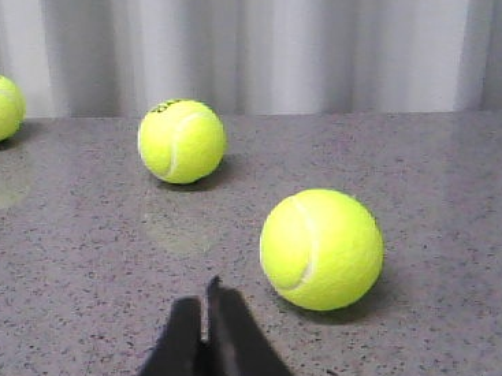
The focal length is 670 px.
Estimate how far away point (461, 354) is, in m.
0.345
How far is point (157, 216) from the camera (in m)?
0.494
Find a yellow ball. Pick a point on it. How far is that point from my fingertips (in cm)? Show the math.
Where the fingertips would meet: at (214, 343), depth ≈ 11.7 cm
Yellow ball: at (319, 249), depth ≈ 35.1 cm
Ahead = object depth − fingertip depth = 35.1 − 11.7 = 23.4 cm
Right of the fingertips ≈ 6.1 cm
Down from the fingertips ≈ 1.5 cm
Distance = √(ahead² + right² + down²) = √(23.4² + 6.1² + 1.5²) = 24.2 cm
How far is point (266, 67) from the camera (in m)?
0.680
